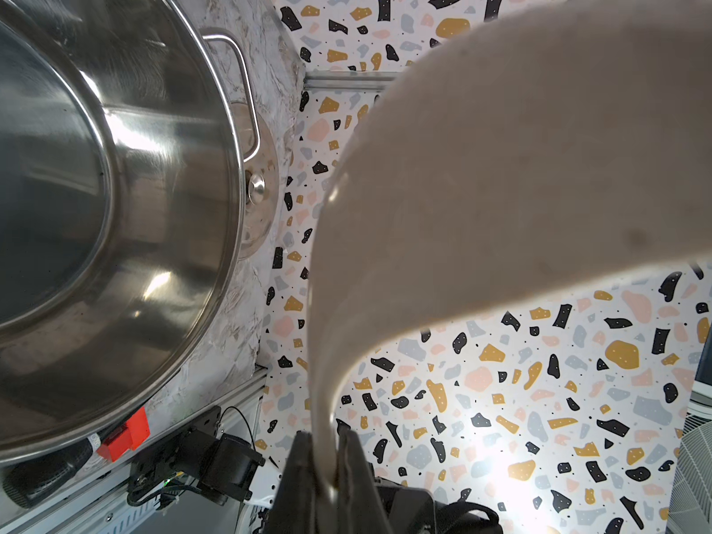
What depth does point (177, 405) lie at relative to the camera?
47.1cm

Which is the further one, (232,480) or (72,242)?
(232,480)

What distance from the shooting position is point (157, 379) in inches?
8.48

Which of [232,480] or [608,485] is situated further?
[608,485]

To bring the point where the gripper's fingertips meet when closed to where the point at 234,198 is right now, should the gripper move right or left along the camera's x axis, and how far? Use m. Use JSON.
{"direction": "left", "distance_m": 0.111}

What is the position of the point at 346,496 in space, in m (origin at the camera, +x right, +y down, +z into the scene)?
(-0.002, 0.050, 0.067)

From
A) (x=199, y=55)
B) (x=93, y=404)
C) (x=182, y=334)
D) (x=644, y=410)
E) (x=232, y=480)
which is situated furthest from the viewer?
(x=644, y=410)

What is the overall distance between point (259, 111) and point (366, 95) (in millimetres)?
311

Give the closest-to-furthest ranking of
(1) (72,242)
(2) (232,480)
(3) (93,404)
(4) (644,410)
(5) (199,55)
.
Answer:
(3) (93,404)
(5) (199,55)
(1) (72,242)
(2) (232,480)
(4) (644,410)

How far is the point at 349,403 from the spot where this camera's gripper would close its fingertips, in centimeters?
75.1

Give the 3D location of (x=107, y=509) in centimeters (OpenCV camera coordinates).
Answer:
(-33.8, 31.0, 36.6)

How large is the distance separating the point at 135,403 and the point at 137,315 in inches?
4.03

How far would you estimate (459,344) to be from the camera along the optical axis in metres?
0.746

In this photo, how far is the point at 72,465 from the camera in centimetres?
27.6

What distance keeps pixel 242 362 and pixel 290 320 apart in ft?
0.555

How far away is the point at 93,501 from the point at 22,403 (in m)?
0.314

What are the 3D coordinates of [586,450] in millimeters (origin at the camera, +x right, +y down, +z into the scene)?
(506, 380, 700)

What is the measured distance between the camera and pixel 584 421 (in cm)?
70.3

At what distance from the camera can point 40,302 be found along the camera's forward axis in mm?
260

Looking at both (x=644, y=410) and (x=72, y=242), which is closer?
(x=72, y=242)

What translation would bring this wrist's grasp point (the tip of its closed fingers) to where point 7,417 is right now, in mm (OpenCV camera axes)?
(-187, 25, 54)

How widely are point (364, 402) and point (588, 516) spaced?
1.748 ft

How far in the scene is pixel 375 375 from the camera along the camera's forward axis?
2.550ft

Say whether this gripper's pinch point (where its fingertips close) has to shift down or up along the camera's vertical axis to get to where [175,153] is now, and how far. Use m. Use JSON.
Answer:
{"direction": "up", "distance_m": 0.160}

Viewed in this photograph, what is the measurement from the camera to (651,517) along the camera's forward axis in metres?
0.678

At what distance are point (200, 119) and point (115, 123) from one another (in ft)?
0.384

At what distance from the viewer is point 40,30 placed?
232 millimetres
